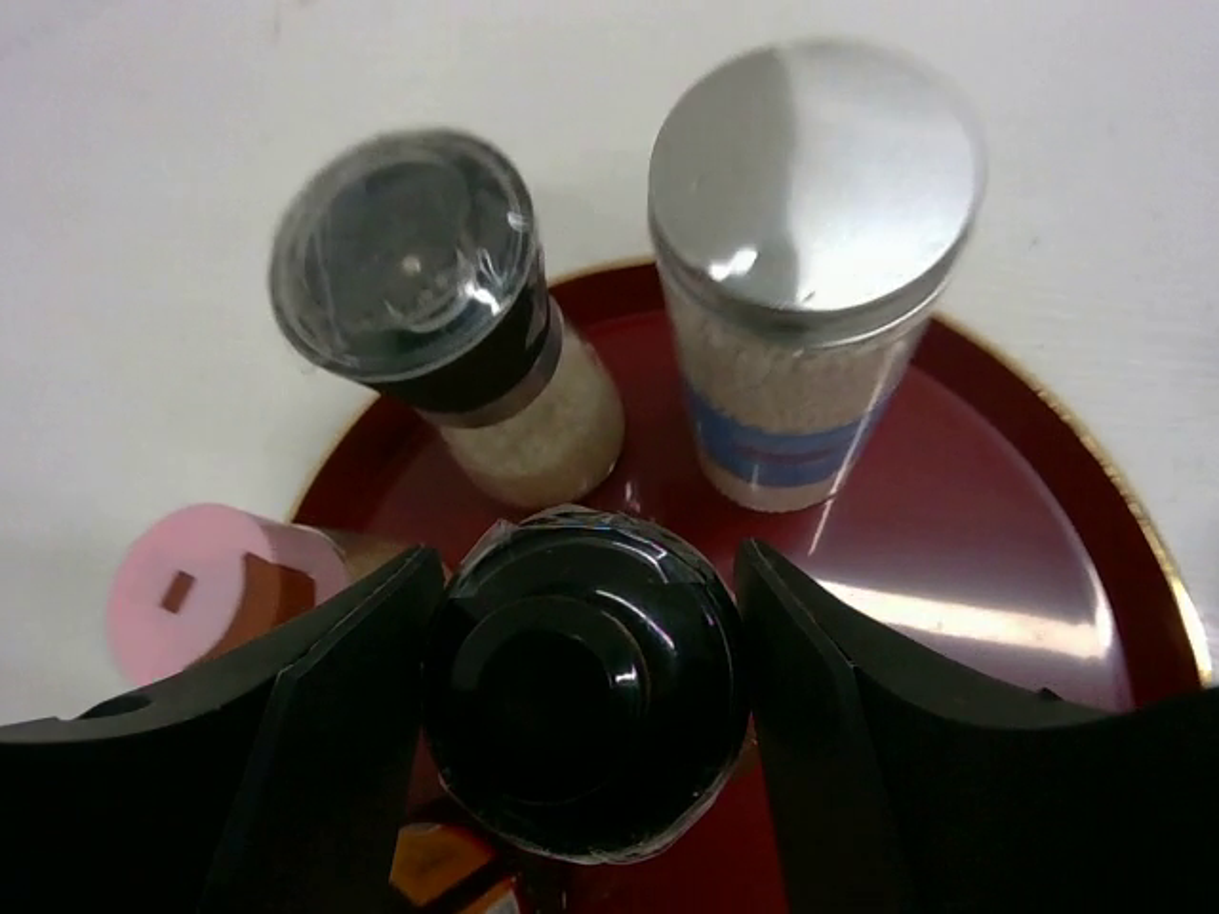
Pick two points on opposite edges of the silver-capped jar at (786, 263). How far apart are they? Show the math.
Physical size ≈ 5.6 cm
Edges: (651, 200), (923, 328)
Size in the image = √((923 - 651)² + (328 - 200)²) = 301 px
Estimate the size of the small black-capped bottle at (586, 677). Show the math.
Physical size ≈ 5.3 cm
Edges: (586, 511), (586, 861)
Size in the image = 861 - 511 = 350 px
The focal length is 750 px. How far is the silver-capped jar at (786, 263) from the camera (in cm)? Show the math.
Depth = focal length · physical size / size in the image = 750 · 5.6 / 301 = 14.0 cm
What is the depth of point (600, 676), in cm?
10.2
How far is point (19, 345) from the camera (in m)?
0.349
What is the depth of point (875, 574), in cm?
25.4
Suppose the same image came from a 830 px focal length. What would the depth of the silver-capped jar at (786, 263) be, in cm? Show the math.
Depth = focal length · physical size / size in the image = 830 · 5.6 / 301 = 15.4 cm
